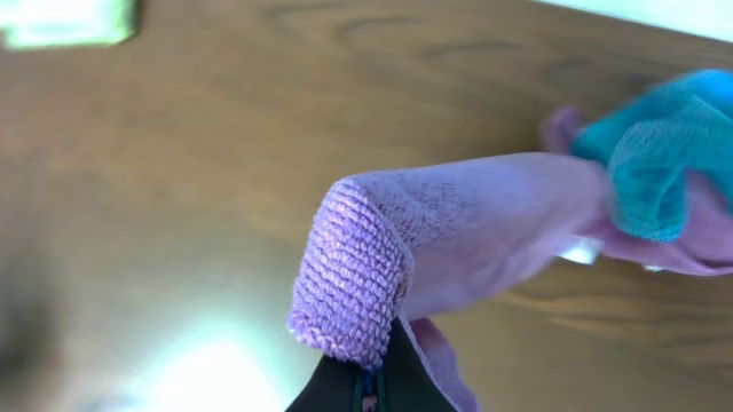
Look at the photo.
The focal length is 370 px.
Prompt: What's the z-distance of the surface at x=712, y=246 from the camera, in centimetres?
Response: It's about 32.1 cm away.

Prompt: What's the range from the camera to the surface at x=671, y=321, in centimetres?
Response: Roughly 35.2 cm.

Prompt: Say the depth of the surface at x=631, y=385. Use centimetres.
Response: It's 34.2 cm away.

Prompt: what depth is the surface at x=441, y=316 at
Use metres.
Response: About 0.362 m from the camera.

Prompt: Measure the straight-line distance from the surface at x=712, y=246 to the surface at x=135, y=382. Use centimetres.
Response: It comes to 55.0 cm.

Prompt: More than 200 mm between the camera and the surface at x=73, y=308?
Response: yes

